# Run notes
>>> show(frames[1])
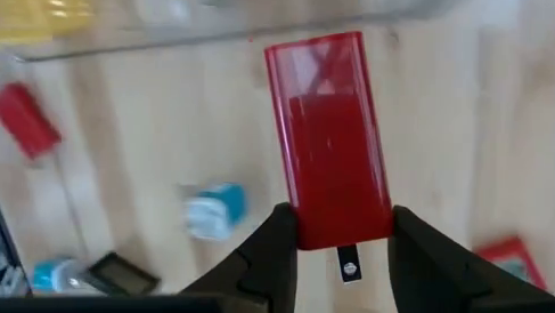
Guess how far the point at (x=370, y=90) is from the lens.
10cm
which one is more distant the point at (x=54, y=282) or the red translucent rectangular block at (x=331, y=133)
the point at (x=54, y=282)
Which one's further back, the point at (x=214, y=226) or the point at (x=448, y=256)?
the point at (x=214, y=226)
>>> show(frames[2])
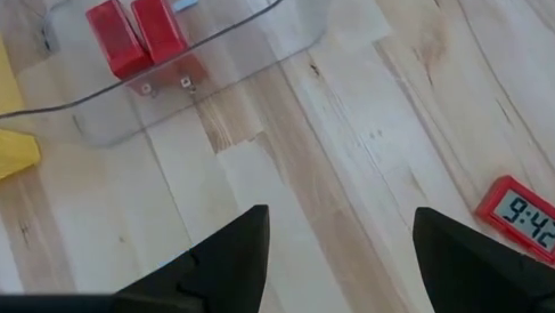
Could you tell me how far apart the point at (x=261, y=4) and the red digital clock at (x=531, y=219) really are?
27cm
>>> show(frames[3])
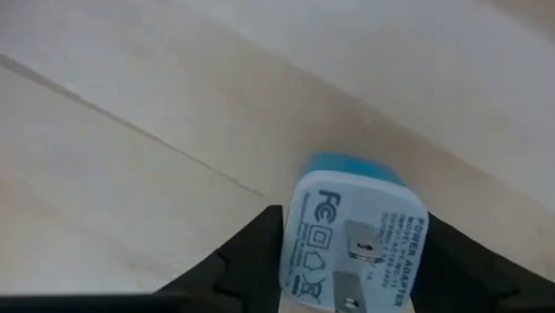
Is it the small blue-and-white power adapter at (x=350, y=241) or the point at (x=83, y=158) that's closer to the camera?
the small blue-and-white power adapter at (x=350, y=241)
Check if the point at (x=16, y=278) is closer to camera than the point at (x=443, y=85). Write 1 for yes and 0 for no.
0
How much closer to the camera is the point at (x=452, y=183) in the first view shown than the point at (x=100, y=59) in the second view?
7cm
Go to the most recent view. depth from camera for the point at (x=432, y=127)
12cm
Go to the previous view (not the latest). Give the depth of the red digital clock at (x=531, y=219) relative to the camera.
25cm
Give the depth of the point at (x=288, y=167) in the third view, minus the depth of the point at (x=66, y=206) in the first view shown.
-27cm
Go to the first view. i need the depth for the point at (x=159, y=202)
35cm
